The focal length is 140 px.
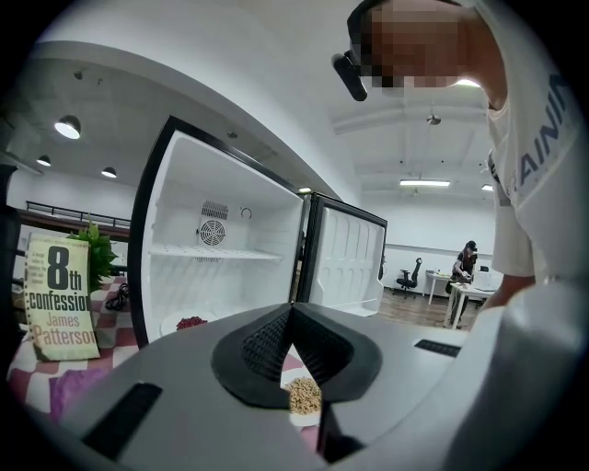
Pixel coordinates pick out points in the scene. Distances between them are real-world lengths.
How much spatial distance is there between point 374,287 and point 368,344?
0.61m

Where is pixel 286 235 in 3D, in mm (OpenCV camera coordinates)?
(-21, -2, 453)

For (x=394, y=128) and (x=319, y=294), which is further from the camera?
(x=394, y=128)

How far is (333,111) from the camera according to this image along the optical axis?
6.850ft

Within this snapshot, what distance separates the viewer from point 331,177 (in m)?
2.51

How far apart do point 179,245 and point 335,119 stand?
3266 millimetres

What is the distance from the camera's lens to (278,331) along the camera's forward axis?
0.08 m

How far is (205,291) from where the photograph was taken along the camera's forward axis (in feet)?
1.34

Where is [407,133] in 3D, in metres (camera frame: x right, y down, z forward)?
(2.190, -1.960, 1.858)

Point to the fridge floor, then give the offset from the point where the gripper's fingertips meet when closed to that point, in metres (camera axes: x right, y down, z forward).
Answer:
(219, 312), offset (-0.246, 0.196, 0.278)

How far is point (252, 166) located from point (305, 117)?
217.5 cm

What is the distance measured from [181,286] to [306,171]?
211.8 cm

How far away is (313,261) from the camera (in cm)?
41.7

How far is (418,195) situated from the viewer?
3.40m

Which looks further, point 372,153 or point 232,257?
point 372,153

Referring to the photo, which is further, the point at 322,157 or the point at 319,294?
the point at 322,157

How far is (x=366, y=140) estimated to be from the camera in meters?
2.49

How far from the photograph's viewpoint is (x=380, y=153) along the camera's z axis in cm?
274.1
